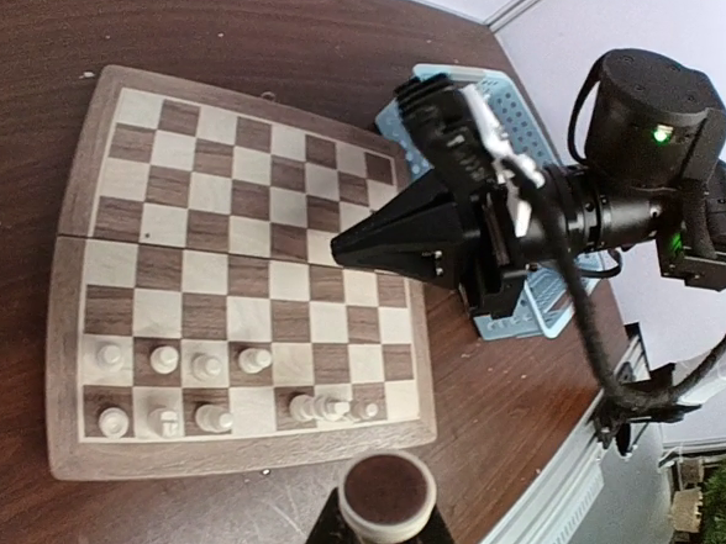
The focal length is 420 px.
Need depth of the point at (257, 149) from the camera. Tell me briefly.
Answer: Approximately 30.9cm.
For this image, determine the depth of the point at (309, 480). Tell me briefly.
Answer: Approximately 28.0cm.
Let me know the depth of the board seen at (241, 191). Tell me briefly.
Answer: Roughly 29.0cm from the viewpoint.
